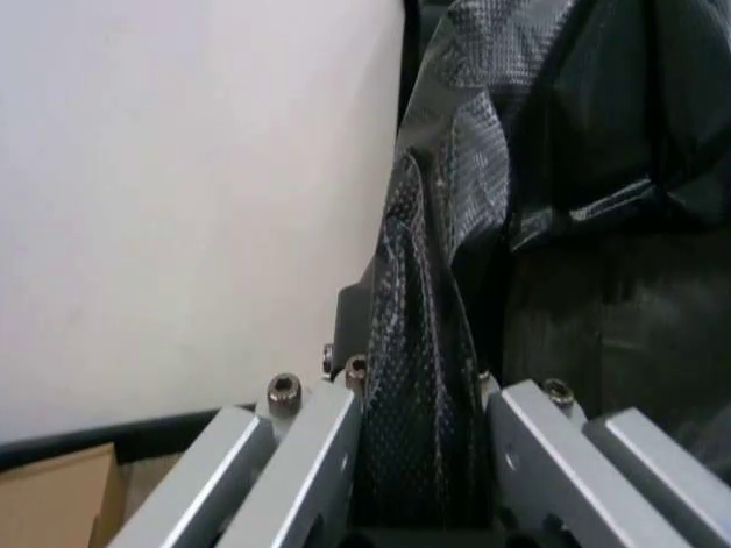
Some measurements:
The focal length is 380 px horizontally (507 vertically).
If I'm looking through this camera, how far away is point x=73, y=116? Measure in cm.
39.4 cm
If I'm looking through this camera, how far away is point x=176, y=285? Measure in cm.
49.8 cm
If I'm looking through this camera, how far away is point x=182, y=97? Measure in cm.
41.1 cm
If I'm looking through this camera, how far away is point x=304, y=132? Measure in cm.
45.7 cm
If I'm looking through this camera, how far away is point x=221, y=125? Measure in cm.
43.2 cm
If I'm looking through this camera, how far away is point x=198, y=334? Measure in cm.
53.4 cm
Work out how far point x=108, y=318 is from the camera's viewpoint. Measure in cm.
49.3 cm
